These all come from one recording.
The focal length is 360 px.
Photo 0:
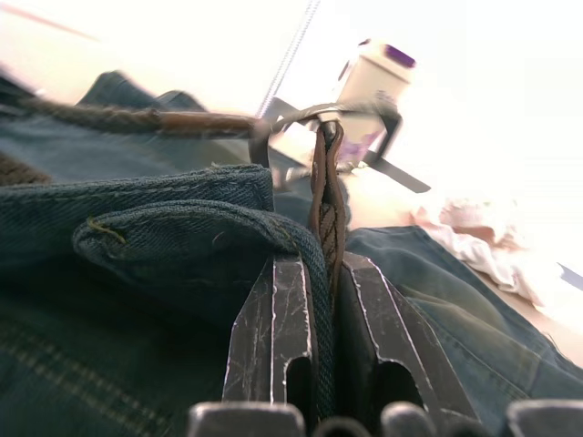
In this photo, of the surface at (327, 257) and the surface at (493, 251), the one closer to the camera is the surface at (327, 257).
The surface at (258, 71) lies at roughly 30 inches from the camera.
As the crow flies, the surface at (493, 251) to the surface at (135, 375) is 19 inches.
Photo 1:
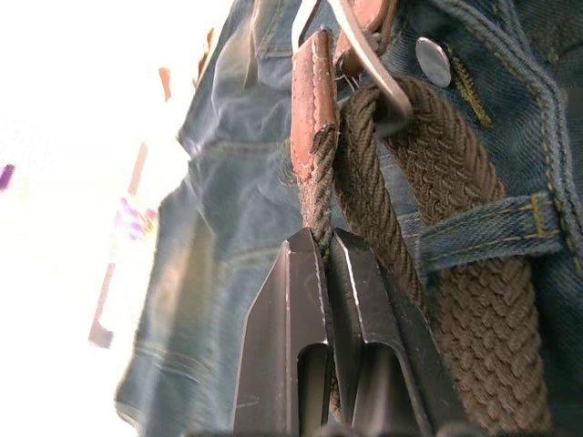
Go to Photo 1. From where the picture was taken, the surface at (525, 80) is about 4 inches away.
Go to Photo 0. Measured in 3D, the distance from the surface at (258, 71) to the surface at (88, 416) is 30 inches.
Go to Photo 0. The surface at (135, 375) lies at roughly 4 inches from the camera.
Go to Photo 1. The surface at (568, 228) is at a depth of 3 inches.
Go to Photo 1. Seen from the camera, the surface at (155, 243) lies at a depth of 18 inches.
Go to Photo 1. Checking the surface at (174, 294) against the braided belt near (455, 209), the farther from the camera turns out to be the surface at (174, 294).
